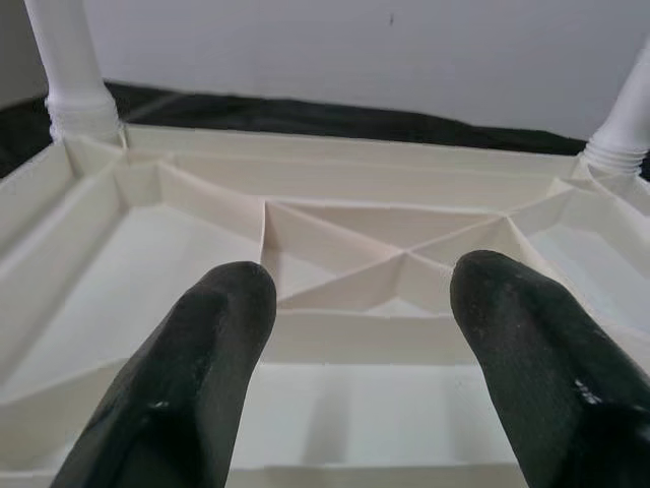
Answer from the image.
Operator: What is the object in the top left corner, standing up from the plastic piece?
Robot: It is a white plastic post or leg with ringed ridges near its base.
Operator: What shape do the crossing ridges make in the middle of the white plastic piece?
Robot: They cross each other to make an X shape.
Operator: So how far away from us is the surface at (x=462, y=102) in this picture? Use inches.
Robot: Close to 22.1 inches.
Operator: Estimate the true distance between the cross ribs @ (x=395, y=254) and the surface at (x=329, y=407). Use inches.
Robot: About 3.7 inches apart.
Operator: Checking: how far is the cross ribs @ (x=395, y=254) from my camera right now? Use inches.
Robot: Approximately 9.3 inches.
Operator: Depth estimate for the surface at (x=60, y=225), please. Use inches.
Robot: About 9.3 inches.
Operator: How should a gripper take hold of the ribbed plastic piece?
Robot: Close the fingers on either side of one of its raised walls and squeeze gently, since the plastic looks thin.
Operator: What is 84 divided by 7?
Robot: 84 divided by 7 is 12.
